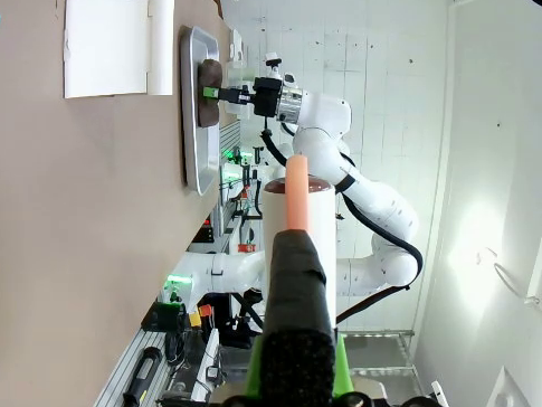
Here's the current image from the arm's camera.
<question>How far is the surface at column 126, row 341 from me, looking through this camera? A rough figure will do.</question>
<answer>~0.51 meters.</answer>
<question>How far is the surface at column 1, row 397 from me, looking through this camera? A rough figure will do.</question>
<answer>~0.24 meters.</answer>
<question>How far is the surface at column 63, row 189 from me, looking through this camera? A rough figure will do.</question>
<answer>~0.36 meters.</answer>
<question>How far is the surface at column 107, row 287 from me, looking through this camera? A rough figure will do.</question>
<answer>~0.46 meters.</answer>
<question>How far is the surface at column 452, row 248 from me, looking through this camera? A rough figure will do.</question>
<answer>~3.65 meters.</answer>
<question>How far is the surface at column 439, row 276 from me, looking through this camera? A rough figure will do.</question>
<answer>~3.92 meters.</answer>
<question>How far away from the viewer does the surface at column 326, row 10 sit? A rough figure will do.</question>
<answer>~3.56 meters.</answer>
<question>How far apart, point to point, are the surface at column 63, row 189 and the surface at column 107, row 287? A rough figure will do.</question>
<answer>~0.15 meters.</answer>
